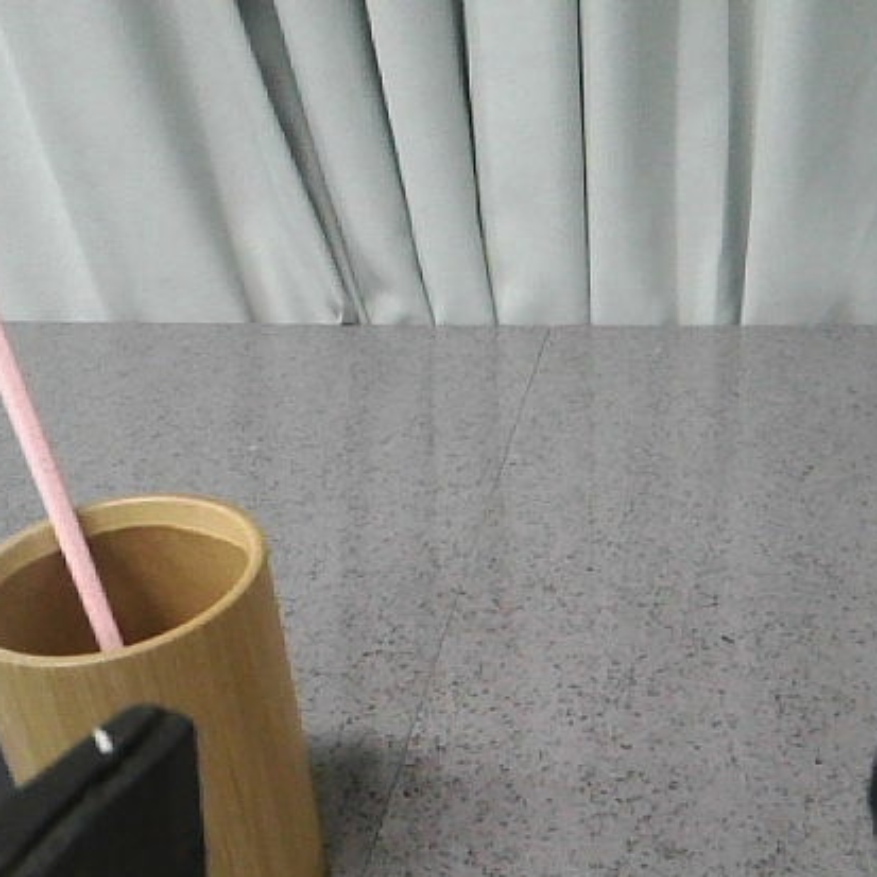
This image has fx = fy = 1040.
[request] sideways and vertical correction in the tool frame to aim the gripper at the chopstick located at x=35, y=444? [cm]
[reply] 14.3 left, then 2.6 down
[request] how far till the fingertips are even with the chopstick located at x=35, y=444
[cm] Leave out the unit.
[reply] 19.4
